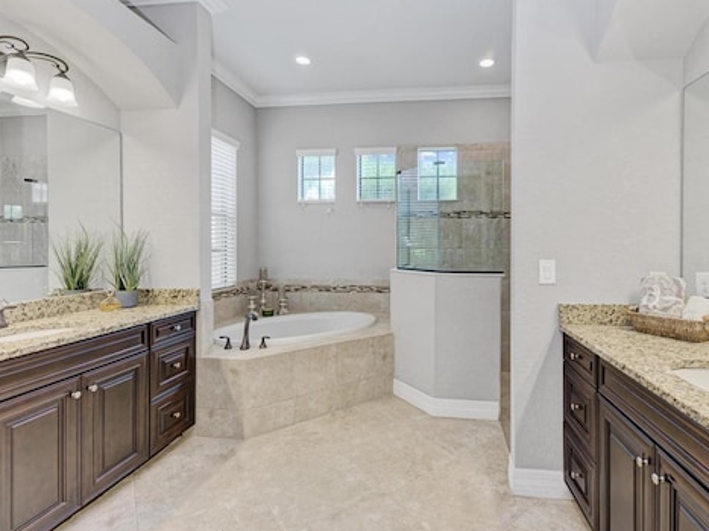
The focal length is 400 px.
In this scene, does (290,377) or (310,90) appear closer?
(290,377)

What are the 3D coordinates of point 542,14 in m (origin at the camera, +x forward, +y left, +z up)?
(1.87, -0.98, 1.30)

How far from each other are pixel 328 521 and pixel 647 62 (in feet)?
9.01

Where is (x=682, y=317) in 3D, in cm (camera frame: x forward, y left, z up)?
(155, -142, -23)

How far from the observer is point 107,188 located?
2.90 metres

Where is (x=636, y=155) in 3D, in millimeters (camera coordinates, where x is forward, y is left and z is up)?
(1810, -1438, 559)

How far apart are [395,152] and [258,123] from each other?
163 cm

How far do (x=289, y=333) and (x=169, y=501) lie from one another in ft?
7.19

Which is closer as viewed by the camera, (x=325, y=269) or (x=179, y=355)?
(x=179, y=355)

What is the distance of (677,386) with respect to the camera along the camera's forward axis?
3.51 ft

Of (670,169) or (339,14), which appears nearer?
(670,169)

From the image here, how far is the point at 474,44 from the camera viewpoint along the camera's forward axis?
3068 mm

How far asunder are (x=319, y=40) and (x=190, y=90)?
1.10 metres

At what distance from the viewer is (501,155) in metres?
3.56

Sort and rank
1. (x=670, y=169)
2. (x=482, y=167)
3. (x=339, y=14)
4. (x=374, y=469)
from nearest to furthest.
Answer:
(x=670, y=169) < (x=374, y=469) < (x=339, y=14) < (x=482, y=167)

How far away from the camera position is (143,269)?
9.65 ft

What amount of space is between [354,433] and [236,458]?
758 millimetres

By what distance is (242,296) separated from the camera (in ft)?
14.6

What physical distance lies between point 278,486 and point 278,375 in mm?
817

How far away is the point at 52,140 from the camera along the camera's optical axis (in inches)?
102

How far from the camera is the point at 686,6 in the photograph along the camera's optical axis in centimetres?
149

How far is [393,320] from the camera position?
3560 millimetres

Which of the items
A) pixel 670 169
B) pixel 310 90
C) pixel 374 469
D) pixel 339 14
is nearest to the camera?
pixel 670 169
